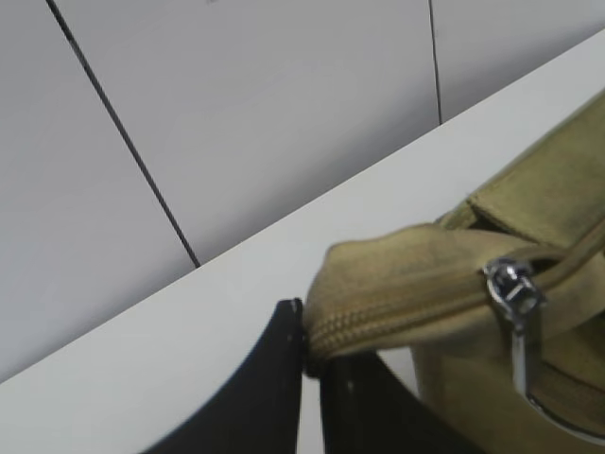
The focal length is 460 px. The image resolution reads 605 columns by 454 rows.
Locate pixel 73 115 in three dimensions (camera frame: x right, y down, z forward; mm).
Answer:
(-190, -79, 388)

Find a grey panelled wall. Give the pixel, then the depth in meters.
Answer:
(237, 113), 0.474 meters

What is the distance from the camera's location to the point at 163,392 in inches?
14.57

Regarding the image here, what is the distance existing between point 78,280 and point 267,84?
0.874 ft

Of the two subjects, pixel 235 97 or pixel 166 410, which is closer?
pixel 166 410

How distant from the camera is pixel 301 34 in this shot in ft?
1.564

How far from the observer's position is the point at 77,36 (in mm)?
366

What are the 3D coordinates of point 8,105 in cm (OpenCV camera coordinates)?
(-22.5, -8.1, 35.8)

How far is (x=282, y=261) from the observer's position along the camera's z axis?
0.453 metres

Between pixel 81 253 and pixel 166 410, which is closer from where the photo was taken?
pixel 166 410

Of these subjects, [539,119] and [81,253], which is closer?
[81,253]

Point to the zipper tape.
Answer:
[397, 285]

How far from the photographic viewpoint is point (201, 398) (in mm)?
357

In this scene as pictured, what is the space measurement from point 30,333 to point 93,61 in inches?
10.13

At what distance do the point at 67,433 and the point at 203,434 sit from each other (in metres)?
0.369

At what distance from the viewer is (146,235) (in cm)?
46.8

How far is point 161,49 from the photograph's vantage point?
406 mm

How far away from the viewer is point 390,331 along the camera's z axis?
92 mm

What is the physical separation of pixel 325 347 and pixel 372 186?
16.80 inches
